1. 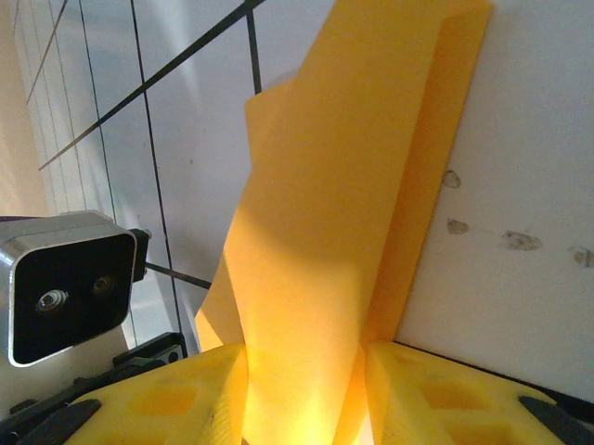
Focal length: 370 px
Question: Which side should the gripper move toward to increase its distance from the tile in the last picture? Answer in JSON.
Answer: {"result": "right"}

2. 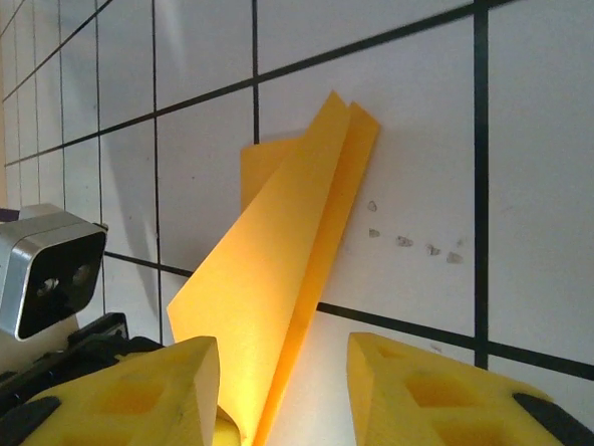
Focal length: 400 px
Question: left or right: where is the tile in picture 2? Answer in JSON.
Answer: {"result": "right"}

